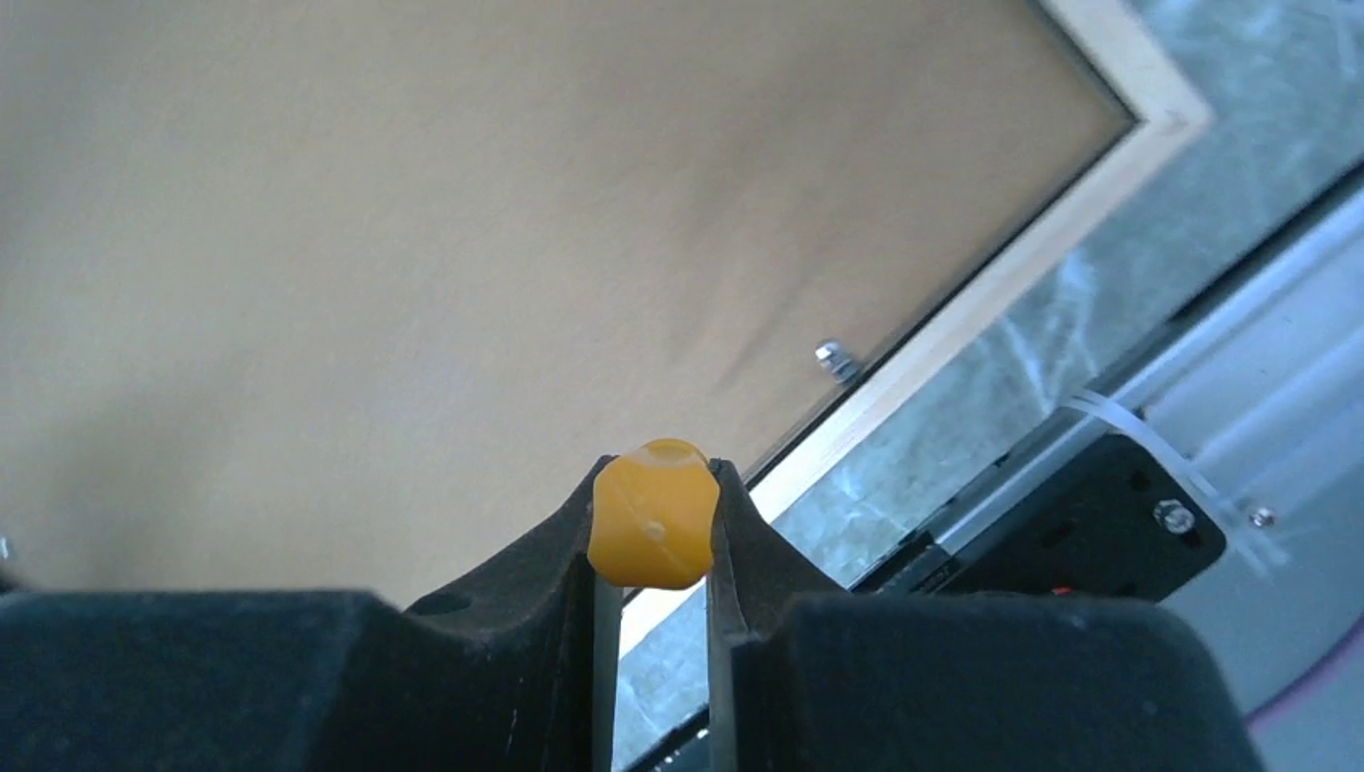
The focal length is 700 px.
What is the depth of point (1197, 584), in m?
0.278
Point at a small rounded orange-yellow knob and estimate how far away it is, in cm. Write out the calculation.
Position in the image: (655, 489)
Opposite edges: (595, 507), (711, 519)
Apparent size = √((711 - 595)² + (519 - 507)²) = 117 px
True size ≈ 1.7 cm
Distance = focal length · true size / apparent size = 700 · 1.7 / 117 = 10.2 cm
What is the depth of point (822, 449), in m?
0.245
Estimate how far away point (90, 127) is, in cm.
22.1
